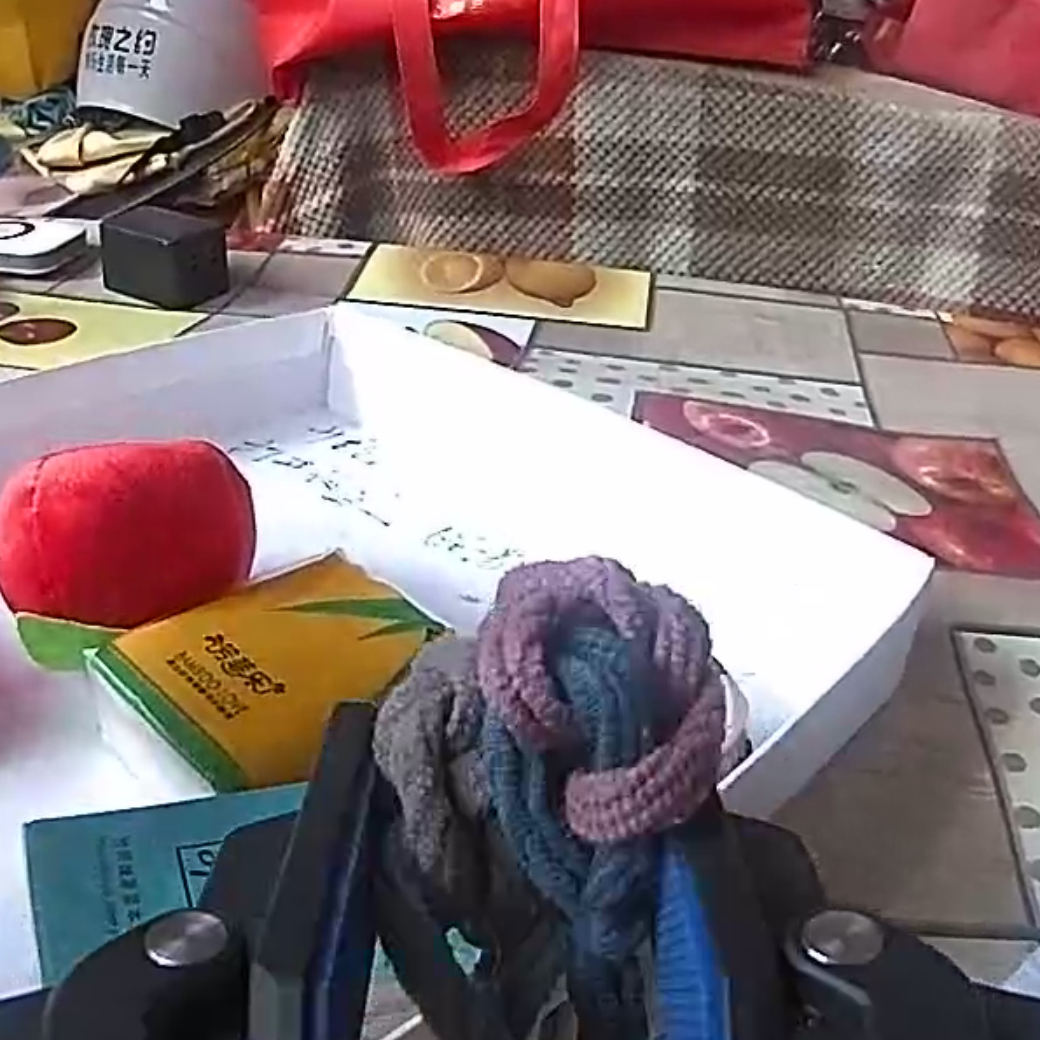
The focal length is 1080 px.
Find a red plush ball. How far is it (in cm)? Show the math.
Pixel: (133, 528)
Edges: (118, 442), (124, 628)
Apparent span = √((124 − 118)² + (628 − 442)²) = 186 px
True span ≈ 4.2 cm
Distance = focal length × true span ÷ apparent span = 1080 × 4.2 ÷ 186 = 24.4 cm
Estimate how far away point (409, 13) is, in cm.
65.7
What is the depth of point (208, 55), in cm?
82.5
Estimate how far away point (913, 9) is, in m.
0.675
